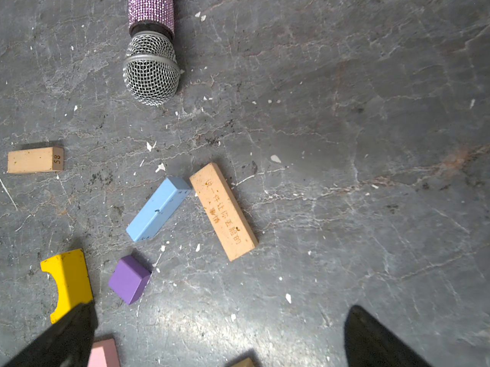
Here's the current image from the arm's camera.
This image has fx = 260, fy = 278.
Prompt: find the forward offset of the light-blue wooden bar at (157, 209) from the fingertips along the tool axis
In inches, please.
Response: About 5 in along the axis.

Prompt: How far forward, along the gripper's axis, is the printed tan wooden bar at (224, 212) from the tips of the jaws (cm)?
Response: 11 cm ahead.

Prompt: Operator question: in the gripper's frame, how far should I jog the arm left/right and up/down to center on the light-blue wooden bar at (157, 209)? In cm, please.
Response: The sideways and vertical offset from the gripper's axis to the light-blue wooden bar at (157, 209) is 5 cm to the left and 4 cm down.

